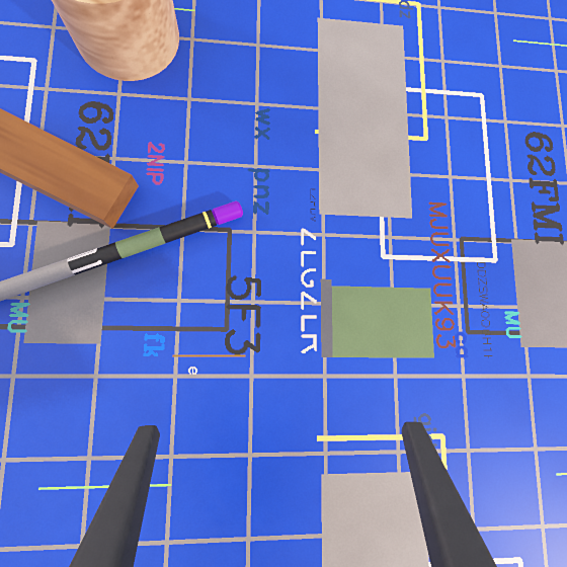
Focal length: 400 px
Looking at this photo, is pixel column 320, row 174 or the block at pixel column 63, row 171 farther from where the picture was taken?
Pixel column 320, row 174

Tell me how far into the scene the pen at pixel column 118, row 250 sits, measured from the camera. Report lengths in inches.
About 6.6 inches

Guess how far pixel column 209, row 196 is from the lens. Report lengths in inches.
About 7.2 inches

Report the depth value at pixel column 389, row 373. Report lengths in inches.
About 7.1 inches

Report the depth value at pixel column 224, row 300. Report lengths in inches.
About 7.0 inches

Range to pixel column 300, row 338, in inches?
About 7.0 inches

